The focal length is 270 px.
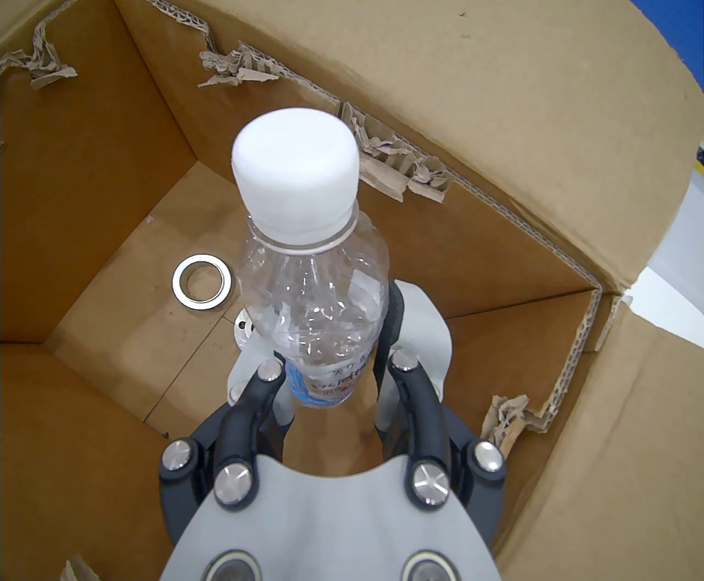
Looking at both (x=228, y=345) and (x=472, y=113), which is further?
(x=228, y=345)

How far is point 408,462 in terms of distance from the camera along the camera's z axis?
6.3 cm

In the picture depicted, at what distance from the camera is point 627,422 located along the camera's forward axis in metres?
0.103

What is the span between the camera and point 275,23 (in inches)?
4.30

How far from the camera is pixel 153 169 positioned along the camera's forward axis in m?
0.217

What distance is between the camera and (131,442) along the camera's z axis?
195 mm

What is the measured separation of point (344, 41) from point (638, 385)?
0.196 metres

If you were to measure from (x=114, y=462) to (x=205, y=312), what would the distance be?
12.0cm

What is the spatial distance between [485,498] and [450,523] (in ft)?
0.047

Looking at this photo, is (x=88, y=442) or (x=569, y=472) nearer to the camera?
(x=569, y=472)

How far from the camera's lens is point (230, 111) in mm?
155

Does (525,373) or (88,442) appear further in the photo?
(88,442)

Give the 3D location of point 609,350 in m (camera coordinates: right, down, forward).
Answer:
(0.114, 0.025, 0.110)

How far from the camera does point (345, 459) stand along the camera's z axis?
0.787 ft

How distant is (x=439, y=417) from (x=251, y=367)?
0.062 m

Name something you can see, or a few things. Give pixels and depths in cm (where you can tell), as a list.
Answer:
- box (495,110): 11.3 cm
- round metal flange (242,327): 24.1 cm
- metal ring (201,282)
- clear plastic bottle (313,308)

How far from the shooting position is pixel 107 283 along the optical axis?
235 millimetres

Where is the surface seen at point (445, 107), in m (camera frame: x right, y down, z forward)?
(0.044, -0.081, 0.112)
